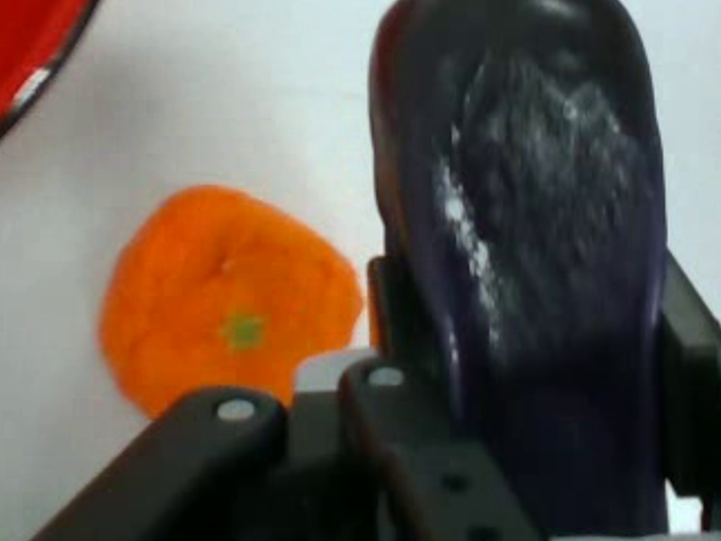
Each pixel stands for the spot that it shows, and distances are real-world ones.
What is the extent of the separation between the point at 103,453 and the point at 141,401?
0.039 metres

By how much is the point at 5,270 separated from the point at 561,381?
0.193 metres

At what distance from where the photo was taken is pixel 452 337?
0.551 feet

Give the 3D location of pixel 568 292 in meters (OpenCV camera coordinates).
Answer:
(0.026, 0.003, 0.169)

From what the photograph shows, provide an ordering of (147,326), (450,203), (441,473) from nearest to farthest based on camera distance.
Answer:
1. (441,473)
2. (450,203)
3. (147,326)

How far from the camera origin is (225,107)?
34.0 centimetres

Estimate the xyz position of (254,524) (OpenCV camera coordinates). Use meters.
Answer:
(-0.011, 0.027, 0.145)

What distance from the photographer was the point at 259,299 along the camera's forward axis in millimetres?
288

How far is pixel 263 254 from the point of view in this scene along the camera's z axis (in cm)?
29.0

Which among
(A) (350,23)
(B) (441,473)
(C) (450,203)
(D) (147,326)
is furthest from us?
(A) (350,23)

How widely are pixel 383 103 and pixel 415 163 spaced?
1.2cm

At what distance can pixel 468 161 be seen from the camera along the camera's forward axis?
6.63 inches

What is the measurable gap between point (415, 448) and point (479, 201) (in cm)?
4.6

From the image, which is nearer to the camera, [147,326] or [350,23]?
[147,326]

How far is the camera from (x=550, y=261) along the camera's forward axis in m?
0.169

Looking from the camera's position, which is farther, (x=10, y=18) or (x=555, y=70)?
(x=10, y=18)

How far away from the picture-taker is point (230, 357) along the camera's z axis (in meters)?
0.285

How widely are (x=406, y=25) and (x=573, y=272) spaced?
1.54 inches

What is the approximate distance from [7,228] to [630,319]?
0.197 meters

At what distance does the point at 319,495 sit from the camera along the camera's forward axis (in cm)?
14.8

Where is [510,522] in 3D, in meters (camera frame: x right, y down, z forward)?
(0.013, 0.021, 0.116)

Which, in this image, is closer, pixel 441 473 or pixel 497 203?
pixel 441 473

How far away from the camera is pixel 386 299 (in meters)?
0.180
